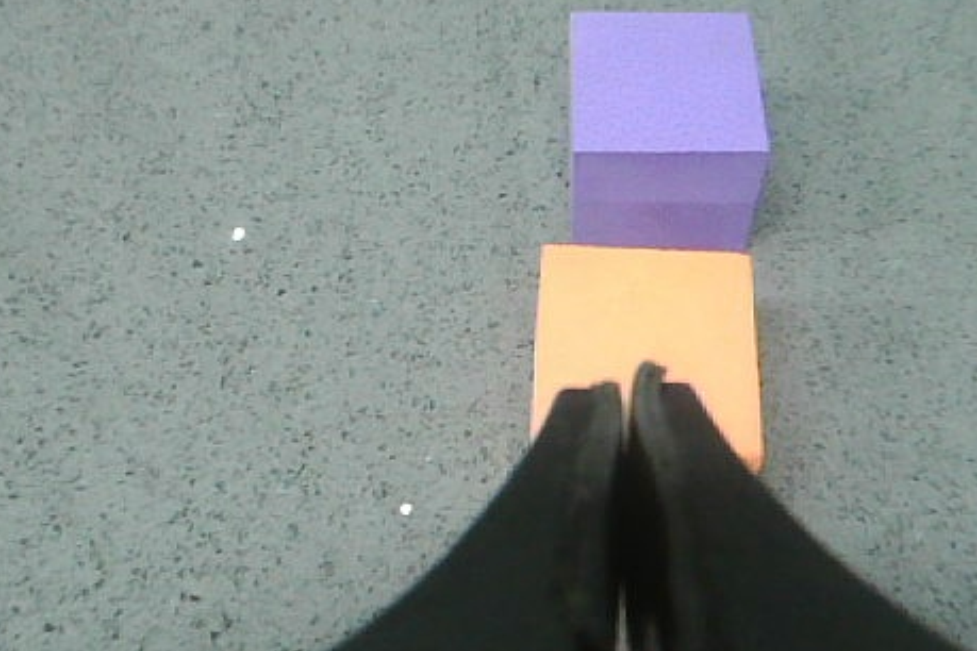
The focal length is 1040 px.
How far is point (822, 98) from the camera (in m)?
0.416
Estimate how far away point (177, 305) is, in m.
0.350
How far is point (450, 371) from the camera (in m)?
0.340
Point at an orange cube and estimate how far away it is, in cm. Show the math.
Location: (614, 307)
Edges: (535, 349), (756, 361)
Span in the image = √((756 - 535)² + (361 - 349)²) = 221 px
Actual span ≈ 5.9 cm
Depth = focal length × actual span / span in the image = 1040 × 5.9 / 221 = 27.8 cm
